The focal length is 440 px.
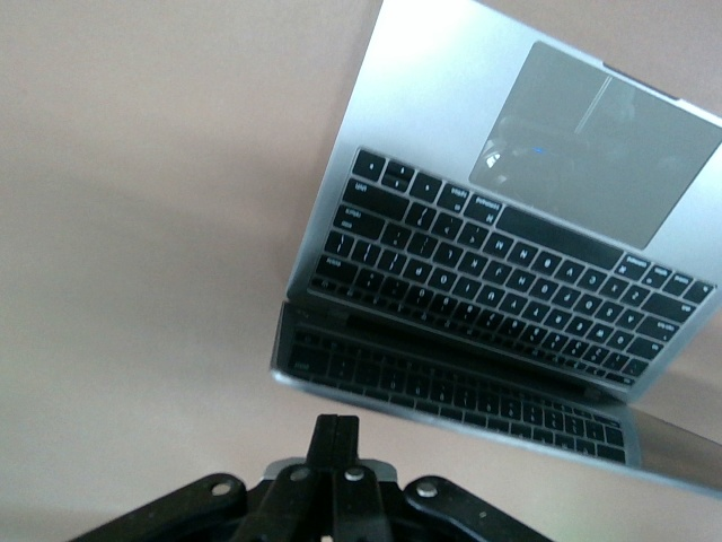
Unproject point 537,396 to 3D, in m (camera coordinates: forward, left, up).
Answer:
(0.327, -0.130, -0.091)

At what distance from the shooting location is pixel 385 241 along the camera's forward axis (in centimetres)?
29.0

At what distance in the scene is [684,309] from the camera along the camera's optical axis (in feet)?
1.05

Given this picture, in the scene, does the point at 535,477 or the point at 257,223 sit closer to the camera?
the point at 257,223

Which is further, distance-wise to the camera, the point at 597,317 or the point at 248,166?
the point at 597,317

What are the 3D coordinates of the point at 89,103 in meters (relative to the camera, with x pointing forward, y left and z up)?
(0.253, 0.160, 0.101)

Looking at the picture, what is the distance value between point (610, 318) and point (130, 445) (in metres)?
0.41

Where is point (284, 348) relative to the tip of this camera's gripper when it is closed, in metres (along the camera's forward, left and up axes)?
(0.106, 0.039, 0.018)

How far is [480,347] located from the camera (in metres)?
0.33

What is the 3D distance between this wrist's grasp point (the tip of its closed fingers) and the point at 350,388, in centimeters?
10.0

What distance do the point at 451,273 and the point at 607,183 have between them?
0.11 m

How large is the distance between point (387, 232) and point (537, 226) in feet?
0.33

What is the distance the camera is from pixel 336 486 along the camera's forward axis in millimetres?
112

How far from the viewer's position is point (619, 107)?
255mm

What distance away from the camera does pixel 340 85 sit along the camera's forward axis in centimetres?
25.0

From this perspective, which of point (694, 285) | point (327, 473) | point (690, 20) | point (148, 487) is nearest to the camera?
point (327, 473)

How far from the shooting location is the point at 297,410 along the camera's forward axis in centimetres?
36.2

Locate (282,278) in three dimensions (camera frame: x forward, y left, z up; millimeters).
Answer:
(307, 57, -2)

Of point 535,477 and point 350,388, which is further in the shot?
point 535,477

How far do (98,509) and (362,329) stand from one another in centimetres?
32.8

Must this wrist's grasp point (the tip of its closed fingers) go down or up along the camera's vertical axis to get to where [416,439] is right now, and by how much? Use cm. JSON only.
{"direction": "down", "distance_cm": 8.1}

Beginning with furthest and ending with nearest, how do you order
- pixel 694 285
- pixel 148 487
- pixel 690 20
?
pixel 148 487
pixel 694 285
pixel 690 20

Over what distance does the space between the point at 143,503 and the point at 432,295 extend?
34.2 centimetres

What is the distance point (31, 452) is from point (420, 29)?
455mm

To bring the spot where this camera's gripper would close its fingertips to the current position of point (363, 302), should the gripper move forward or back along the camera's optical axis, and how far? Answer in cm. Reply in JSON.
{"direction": "forward", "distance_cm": 14.8}

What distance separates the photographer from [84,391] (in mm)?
350

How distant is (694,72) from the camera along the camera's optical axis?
250mm
